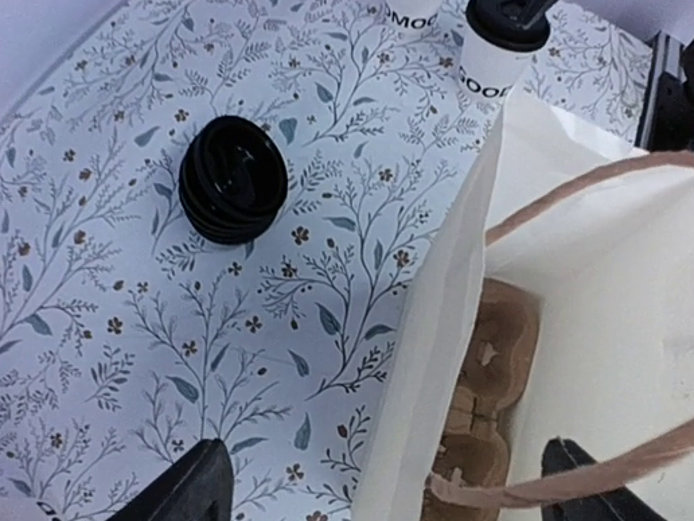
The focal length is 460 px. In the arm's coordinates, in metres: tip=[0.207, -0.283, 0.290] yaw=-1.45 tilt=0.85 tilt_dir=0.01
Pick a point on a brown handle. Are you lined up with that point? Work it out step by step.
Brown handle: at (601, 477)
Where the gripper would land if lowered vertically: (344, 429)
Offset right in the picture ≈ 0.037 m
Offset up in the picture ≈ -0.002 m
Picture right, in the arm's axes = (cos(yaw), sin(yaw)) = (cos(-1.45), sin(-1.45)) = (0.121, -0.993)
Picture up, in the arm's axes = (-sin(yaw), cos(yaw)) = (0.993, 0.121)
Move = offset right · picture right + offset up · picture up = 0.037 · (0.121, -0.993) + (-0.002) · (0.993, 0.121) = (0.002, -0.037) m
Target = tip + move = (0.207, -0.283) + (0.002, -0.037) = (0.209, -0.320) m
Length of the move = √(0.002² + (-0.037)²) = 0.037 m
Lined up (within 0.02 m)? 0.037 ≥ 0.02, so no
